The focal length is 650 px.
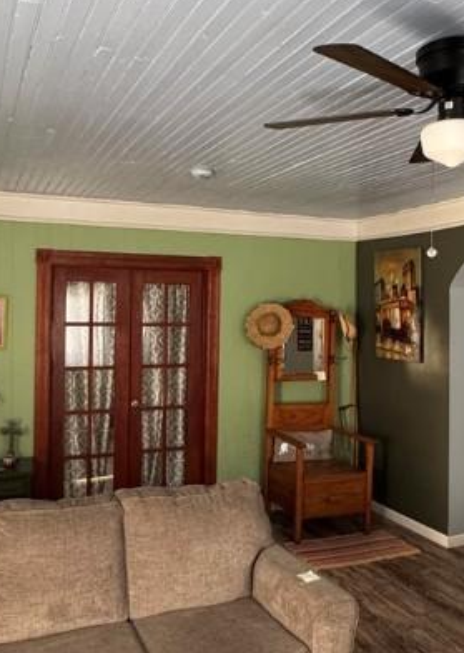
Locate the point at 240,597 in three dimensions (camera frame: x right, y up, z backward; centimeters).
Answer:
(4, -119, -283)

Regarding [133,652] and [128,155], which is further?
[128,155]

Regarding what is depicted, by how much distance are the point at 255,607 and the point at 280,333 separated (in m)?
2.92

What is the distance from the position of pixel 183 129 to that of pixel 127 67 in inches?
28.6

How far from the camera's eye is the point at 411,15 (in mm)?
1958

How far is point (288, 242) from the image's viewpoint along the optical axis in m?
5.64

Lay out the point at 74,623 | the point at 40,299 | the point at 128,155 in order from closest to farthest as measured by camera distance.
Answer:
the point at 74,623 < the point at 128,155 < the point at 40,299

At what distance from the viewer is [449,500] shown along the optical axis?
4796mm

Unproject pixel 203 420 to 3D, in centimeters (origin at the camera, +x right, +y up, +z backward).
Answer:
(-23, -79, -540)

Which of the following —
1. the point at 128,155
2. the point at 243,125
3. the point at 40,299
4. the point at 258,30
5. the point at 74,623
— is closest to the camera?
the point at 258,30

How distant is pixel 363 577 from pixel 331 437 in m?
1.51

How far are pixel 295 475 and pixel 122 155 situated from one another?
106 inches

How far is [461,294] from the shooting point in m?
4.87

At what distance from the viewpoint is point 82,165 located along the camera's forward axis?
3890 mm

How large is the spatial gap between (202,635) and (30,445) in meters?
2.80

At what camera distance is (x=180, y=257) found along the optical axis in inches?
209

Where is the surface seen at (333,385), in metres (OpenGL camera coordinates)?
(0.91, -0.53, -5.75)

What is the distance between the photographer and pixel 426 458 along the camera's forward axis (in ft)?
16.4

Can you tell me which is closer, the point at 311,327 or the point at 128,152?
the point at 128,152

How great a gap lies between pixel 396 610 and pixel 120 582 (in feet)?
6.16

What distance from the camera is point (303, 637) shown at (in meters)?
2.49

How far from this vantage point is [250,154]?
3529mm
